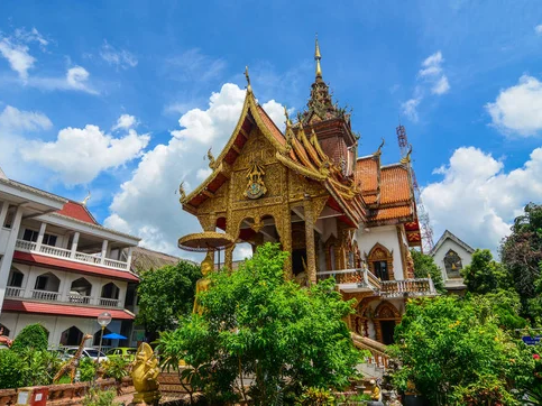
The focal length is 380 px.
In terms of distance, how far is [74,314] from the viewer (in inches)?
664

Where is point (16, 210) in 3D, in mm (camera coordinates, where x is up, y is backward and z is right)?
(-290, -15560, -10335)

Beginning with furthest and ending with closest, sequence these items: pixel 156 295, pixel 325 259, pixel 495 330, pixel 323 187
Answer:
1. pixel 156 295
2. pixel 325 259
3. pixel 323 187
4. pixel 495 330

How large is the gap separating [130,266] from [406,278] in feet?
49.4

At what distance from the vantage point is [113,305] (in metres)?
19.2

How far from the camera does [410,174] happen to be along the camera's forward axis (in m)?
17.5

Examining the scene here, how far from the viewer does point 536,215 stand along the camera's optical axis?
2157 centimetres

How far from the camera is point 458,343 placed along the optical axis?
19.8ft

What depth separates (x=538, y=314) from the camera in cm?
1737

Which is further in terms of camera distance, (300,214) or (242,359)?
(300,214)

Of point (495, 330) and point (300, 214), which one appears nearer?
point (495, 330)

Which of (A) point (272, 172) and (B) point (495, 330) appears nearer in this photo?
(B) point (495, 330)

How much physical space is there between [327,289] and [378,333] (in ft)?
27.3

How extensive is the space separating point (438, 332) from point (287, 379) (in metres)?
2.66

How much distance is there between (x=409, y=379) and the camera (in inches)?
274

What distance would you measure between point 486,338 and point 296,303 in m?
3.39

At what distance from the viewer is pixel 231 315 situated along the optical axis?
5390 mm

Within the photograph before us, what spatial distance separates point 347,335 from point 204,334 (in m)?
2.56

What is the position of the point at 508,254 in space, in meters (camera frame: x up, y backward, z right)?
(-2.83, -20.83, 13.23)

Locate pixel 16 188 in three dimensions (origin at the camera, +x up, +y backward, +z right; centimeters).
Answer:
(55, -1490, -989)

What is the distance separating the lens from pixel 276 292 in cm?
527

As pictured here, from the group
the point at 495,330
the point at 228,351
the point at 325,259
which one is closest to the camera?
the point at 228,351

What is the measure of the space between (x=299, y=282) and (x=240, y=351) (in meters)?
8.18
